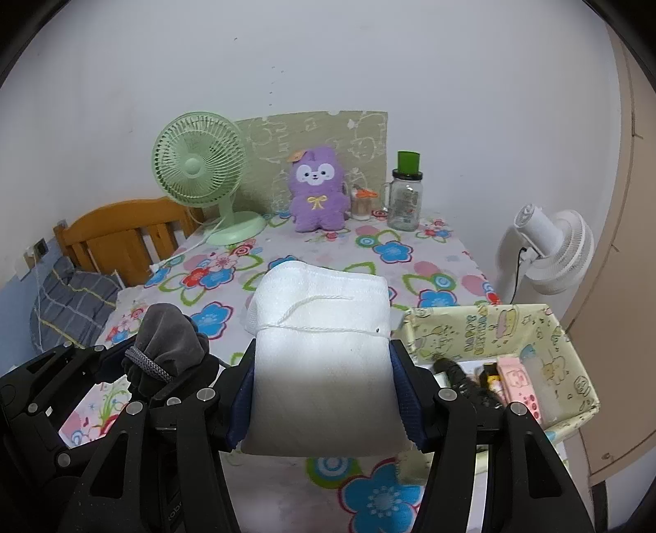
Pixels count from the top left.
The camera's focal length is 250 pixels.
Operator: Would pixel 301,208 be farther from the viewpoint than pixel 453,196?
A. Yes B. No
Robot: B
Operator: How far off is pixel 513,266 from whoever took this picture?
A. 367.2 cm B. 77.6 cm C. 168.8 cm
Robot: B
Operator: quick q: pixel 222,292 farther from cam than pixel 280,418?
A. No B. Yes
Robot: B
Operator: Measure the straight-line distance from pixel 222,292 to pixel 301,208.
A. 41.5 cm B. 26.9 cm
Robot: B
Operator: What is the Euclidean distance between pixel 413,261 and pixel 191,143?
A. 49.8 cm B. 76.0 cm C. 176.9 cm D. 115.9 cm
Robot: A
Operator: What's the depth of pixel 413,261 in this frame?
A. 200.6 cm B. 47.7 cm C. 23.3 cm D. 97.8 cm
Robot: B
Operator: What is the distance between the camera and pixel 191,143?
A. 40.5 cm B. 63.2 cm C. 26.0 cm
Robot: A
